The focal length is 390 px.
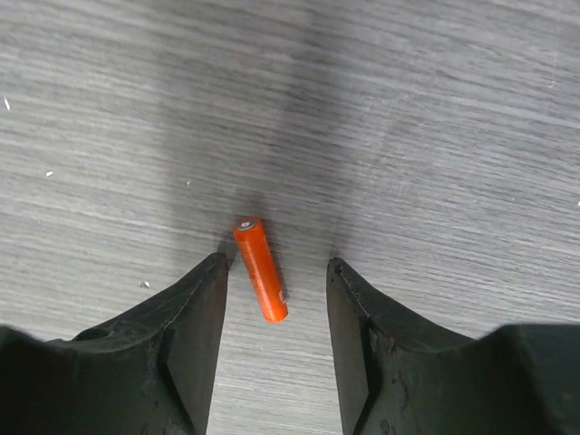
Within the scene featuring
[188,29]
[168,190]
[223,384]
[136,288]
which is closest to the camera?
[188,29]

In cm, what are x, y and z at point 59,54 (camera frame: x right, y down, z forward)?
(-6.9, -4.9, 11.5)

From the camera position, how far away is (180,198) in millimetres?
138

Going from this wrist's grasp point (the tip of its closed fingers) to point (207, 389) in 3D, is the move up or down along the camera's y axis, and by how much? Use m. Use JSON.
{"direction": "down", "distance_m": 0.031}

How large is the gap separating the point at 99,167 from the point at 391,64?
0.100m

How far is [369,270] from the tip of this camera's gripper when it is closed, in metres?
0.037

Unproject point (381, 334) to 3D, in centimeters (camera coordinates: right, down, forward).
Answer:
(1.7, 2.2, 7.3)

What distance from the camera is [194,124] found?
4.93 inches

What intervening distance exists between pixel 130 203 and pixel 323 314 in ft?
0.288

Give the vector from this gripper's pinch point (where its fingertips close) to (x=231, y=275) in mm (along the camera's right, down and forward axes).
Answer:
(-17, 5, 5)

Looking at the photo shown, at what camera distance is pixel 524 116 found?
124 mm

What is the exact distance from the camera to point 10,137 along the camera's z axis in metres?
0.127

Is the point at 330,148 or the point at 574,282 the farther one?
the point at 574,282

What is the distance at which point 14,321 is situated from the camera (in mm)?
166

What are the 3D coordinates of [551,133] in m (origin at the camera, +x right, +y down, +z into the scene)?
(0.084, -0.027, 0.126)

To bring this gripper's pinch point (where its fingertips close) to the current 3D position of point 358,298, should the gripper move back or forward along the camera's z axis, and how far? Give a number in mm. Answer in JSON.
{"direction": "back", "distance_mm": 52}

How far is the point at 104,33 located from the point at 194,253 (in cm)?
7.8

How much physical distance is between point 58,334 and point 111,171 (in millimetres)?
88

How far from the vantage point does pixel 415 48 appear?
11.4 centimetres

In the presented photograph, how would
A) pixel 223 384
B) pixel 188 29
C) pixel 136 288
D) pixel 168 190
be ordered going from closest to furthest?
pixel 188 29
pixel 168 190
pixel 136 288
pixel 223 384

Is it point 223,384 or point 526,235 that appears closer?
point 526,235

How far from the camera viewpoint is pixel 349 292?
0.103 m

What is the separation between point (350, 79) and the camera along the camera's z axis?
0.118 meters

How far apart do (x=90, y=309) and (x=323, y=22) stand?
143 mm

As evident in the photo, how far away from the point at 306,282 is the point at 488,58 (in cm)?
9.7

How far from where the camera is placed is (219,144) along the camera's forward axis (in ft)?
0.421

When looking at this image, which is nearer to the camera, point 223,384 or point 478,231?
point 478,231
